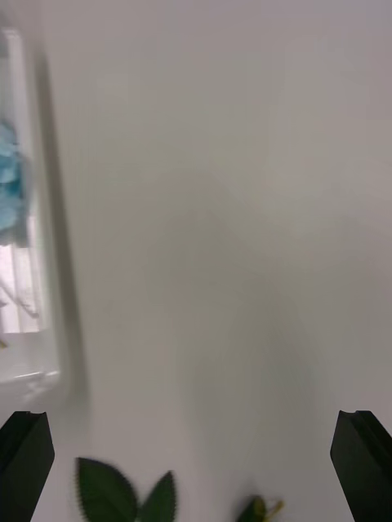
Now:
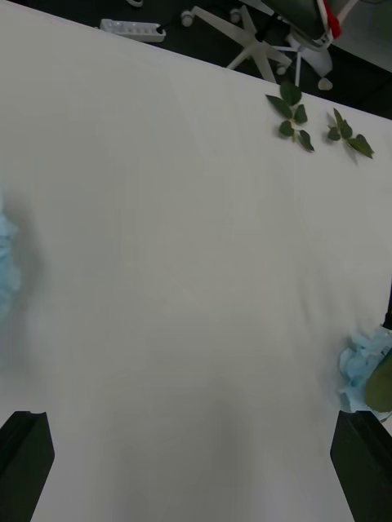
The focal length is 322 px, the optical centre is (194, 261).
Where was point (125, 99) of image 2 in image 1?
[264, 10]
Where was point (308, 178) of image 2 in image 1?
out of view
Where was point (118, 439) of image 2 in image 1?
[280, 322]
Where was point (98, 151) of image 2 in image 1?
[244, 68]
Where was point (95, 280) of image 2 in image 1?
[252, 189]
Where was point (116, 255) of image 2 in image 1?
[268, 166]
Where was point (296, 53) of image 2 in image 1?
out of view
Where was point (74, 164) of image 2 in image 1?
[224, 84]
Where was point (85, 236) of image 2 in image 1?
[240, 150]
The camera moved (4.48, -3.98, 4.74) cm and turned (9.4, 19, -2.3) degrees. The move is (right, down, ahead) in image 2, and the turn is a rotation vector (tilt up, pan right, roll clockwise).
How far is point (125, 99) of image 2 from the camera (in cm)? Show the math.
In image 1: (264, 10)
Lens distortion: too large to triangulate
Estimated depth: about 40.8 cm
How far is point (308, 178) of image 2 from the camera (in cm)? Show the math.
In image 1: out of view, so can't triangulate
Estimated depth: about 55.0 cm
